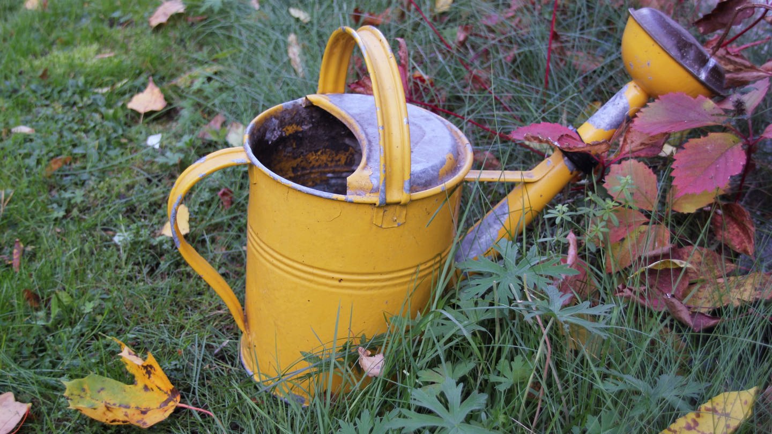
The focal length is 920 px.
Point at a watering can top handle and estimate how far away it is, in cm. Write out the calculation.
Position in the image: (383, 101)
Opposite edges: (347, 27), (409, 200)
Size in pixels = sqrt((409 - 347)**2 + (200 - 27)**2) = 184 px
Actual size ~ 15.0 cm
Depth = focal length * actual size / size in pixels = 920 * 15.0 / 184 = 75.0 cm
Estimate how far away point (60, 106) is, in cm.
128.5
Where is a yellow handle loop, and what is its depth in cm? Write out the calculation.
Position in the image: (187, 248)
Opposite edges: (200, 159), (243, 332)
Size in pixels = sqrt((243 - 200)**2 + (332 - 159)**2) = 178 px
Actual size ~ 16.1 cm
Depth = focal length * actual size / size in pixels = 920 * 16.1 / 178 = 83.2 cm
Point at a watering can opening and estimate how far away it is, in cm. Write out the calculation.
Position in the image: (306, 147)
Opposite edges: (251, 128), (356, 167)
Size in pixels = sqrt((356 - 251)**2 + (167 - 128)**2) = 112 px
Actual size ~ 11.7 cm
Depth = focal length * actual size / size in pixels = 920 * 11.7 / 112 = 96.1 cm
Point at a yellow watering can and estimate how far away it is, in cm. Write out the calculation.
Position in the image: (369, 206)
Opposite edges: (222, 295), (674, 24)
Size in pixels = sqrt((674 - 222)**2 + (295 - 24)**2) = 527 px
Actual size ~ 48.5 cm
Depth = focal length * actual size / size in pixels = 920 * 48.5 / 527 = 84.7 cm
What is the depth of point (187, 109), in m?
1.271
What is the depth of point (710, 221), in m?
0.917
